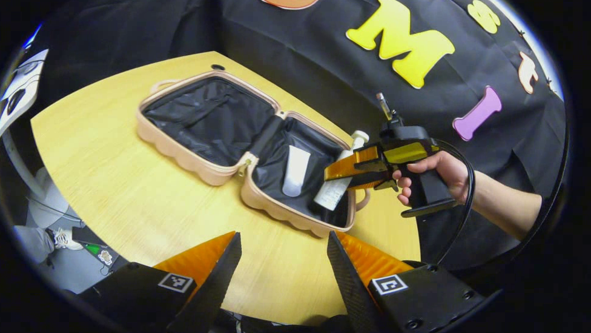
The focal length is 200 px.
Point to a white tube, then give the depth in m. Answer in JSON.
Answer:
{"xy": [295, 170], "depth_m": 0.435}

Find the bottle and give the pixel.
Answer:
(330, 193)

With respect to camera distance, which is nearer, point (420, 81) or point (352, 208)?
point (352, 208)

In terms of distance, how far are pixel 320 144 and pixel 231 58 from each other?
1.812 ft

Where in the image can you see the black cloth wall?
(146,25)

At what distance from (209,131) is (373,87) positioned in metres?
0.58

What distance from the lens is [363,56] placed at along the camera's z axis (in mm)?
531

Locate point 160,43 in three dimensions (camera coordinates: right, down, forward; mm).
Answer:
(-549, -553, 474)

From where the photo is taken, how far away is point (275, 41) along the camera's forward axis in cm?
56.3

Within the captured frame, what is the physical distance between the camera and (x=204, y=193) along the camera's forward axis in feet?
0.93

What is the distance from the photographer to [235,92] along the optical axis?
1.428ft

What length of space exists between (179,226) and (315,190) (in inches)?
11.60

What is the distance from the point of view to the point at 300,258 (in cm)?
30.1

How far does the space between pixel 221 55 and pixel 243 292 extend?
0.85 m

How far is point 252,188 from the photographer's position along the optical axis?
28.0 centimetres

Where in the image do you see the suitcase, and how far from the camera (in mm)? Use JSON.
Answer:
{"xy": [243, 152], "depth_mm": 330}

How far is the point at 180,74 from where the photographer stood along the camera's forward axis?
40.1 centimetres

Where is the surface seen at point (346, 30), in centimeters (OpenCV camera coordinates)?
(18.0, -51.9, 48.1)

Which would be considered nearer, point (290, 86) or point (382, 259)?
point (382, 259)

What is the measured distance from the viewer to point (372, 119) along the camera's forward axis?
686 mm

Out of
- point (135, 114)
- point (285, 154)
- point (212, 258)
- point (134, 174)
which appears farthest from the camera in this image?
point (285, 154)

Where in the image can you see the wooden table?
[116,188]
